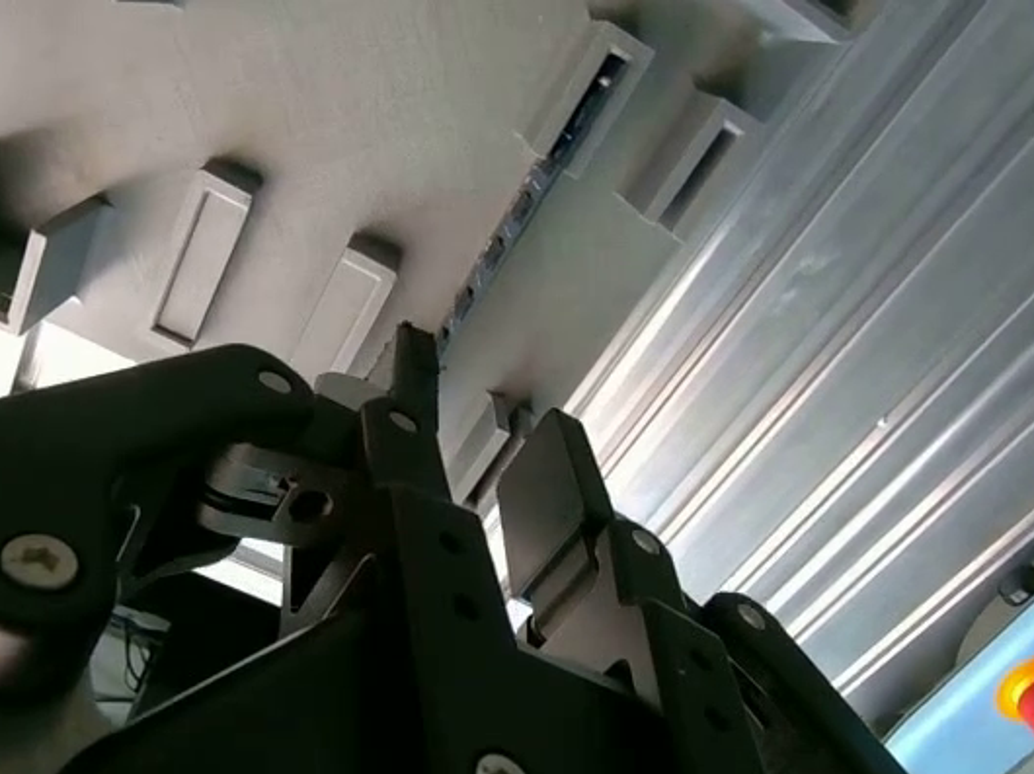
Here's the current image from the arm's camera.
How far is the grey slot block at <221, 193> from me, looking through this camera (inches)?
8.7
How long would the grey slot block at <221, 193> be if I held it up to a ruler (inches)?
2.3
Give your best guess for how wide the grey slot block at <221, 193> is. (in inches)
0.7
